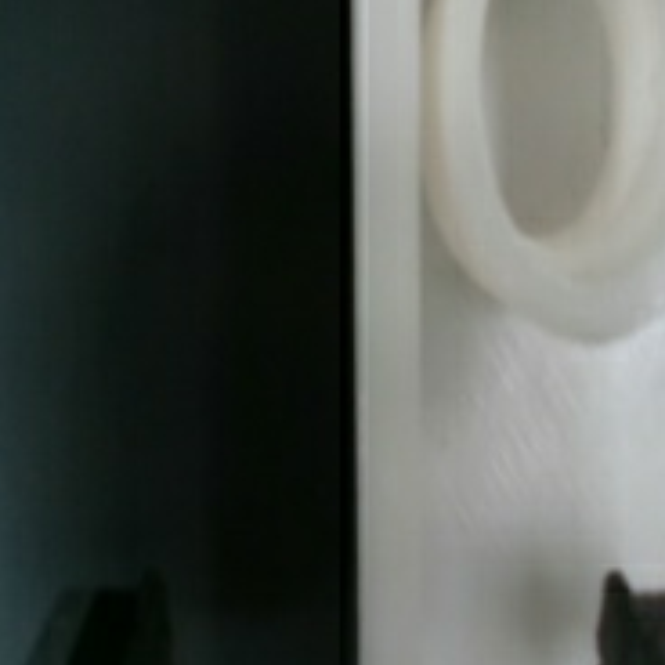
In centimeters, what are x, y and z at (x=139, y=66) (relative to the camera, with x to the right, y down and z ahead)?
(-3.1, -2.4, 9.1)

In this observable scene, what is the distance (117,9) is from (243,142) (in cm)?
2.3

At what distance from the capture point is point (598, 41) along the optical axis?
90 mm

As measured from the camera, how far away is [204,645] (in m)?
0.10

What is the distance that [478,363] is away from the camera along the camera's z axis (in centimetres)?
9.3

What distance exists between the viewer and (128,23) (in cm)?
9.1

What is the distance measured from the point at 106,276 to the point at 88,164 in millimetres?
10

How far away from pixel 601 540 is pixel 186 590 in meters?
0.07

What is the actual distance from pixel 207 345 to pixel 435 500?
0.04 m

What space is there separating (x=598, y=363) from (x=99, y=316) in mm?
82

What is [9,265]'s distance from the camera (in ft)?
0.31

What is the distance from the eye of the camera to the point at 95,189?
0.09 m

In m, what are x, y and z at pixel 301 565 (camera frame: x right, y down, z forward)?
(-0.005, 0.022, 0.097)

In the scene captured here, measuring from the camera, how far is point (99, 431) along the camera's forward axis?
9.5 cm

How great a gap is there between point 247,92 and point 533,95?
0.05 metres

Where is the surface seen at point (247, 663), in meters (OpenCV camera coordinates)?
(-0.014, 0.032, 0.098)

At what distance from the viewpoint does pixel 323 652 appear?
0.320 ft

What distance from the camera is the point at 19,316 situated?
0.308 feet
